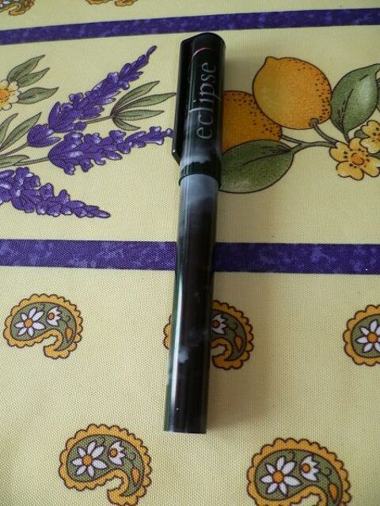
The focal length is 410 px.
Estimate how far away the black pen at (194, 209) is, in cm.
13.2
